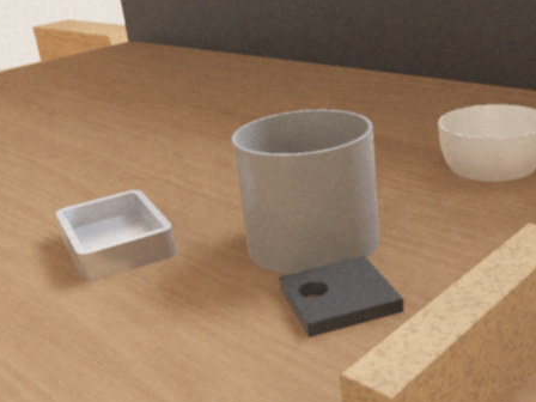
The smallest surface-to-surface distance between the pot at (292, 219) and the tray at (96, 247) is 58 millimeters.
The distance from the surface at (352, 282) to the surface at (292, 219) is 62 millimeters.
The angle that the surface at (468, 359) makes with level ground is 90°.
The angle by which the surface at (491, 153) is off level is 85°.
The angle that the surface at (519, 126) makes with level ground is 82°.
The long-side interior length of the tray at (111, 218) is 91 millimeters.
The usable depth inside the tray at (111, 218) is 18 millimeters.
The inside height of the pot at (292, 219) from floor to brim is 88 millimeters.
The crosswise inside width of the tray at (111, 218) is 62 millimeters.
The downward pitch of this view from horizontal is 23°.
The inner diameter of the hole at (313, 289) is 21 millimeters.
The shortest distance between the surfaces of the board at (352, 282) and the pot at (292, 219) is 6 millimeters.
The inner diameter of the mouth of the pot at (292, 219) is 98 millimeters.
